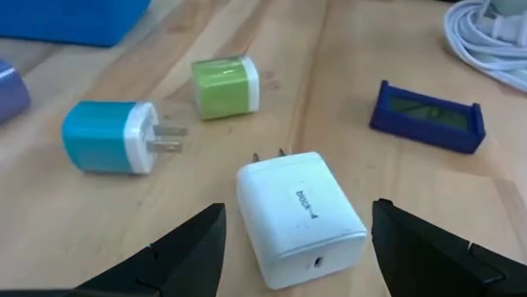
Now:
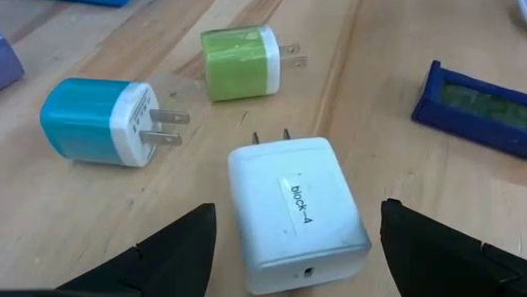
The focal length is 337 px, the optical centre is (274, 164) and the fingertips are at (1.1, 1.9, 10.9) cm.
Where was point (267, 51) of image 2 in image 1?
[248, 75]
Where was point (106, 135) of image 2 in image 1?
[120, 145]
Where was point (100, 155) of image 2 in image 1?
[112, 164]
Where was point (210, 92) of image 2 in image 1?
[200, 112]
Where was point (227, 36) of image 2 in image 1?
[214, 65]
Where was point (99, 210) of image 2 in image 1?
[112, 211]
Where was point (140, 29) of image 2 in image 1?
[132, 64]
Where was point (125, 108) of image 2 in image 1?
[135, 122]
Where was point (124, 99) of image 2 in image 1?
[133, 115]
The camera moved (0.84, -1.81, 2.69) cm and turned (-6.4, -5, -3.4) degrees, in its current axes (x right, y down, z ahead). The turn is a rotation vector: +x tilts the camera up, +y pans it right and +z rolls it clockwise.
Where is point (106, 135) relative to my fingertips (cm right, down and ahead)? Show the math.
In image 1: (120, 145)
Lens distortion: small
Without the rotation = (120, 145) rotated by (6.4, 5, 3.4) degrees = (155, 100)
Shift in x = 155 - 106 = 49 px
Pixels from centre = 155 - 274 = -119 px
Depth = (focal length * move right - pixels from centre * move ahead) / shift = (337 * 0.84 - (-119) * 2.69) / 49 = (283.08 - (-320.11)) / 49 = 603.19 / 49 = 12.3 cm
Right of the camera = (x - centre x) * depth / focal length = (106 - 274) * 12.3 / 337 = -6.1 cm
Down from the camera = (y - centre y) * depth / focal length = (135 - 164) * 12.3 / 337 = -1.1 cm
From the fingertips = (right, down, depth) - fingertips = (-6.1, -1.1, 12.3) - (1.1, 1.9, 10.9) = (-7.2, -3.0, 1.4) cm
If I closed now, would that point be between the fingertips? no
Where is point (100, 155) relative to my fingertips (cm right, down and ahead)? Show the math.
In image 1: (112, 164)
Lens distortion: small
Without the rotation = (112, 164) rotated by (6.4, 5, 3.4) degrees = (147, 118)
Shift in x = 147 - 100 = 47 px
Pixels from centre = 147 - 274 = -127 px
Depth = (focal length * move right - pixels from centre * move ahead) / shift = (337 * 0.84 - (-127) * 2.69) / 47 = (283.08 - (-341.63)) / 47 = 624.71 / 47 = 13.3 cm
Right of the camera = (x - centre x) * depth / focal length = (100 - 274) * 13.3 / 337 = -6.9 cm
Down from the camera = (y - centre y) * depth / focal length = (155 - 164) * 13.3 / 337 = -0.4 cm
From the fingertips = (right, down, depth) - fingertips = (-6.9, -0.4, 13.3) - (1.1, 1.9, 10.9) = (-8.0, -2.3, 2.4) cm
If I closed now, would that point be between the fingertips? no
